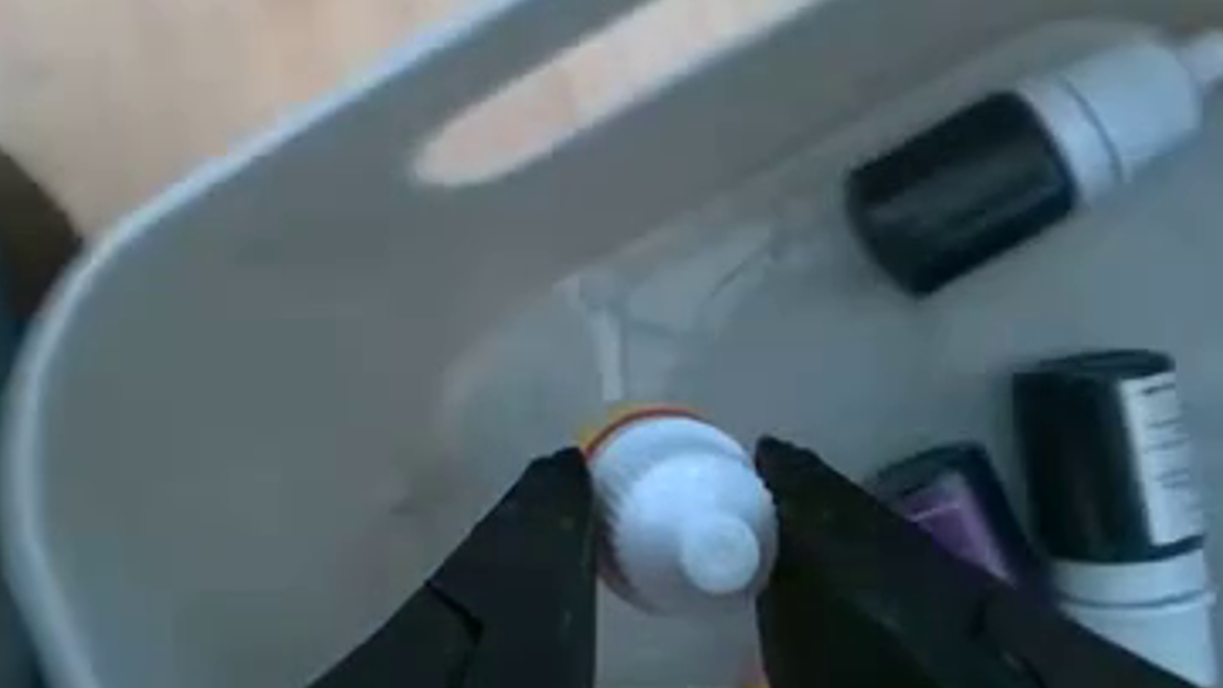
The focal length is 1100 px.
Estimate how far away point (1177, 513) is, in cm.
13.0
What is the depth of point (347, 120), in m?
0.095
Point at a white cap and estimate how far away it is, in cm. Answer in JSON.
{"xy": [682, 499], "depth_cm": 9.2}
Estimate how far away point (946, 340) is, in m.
0.148
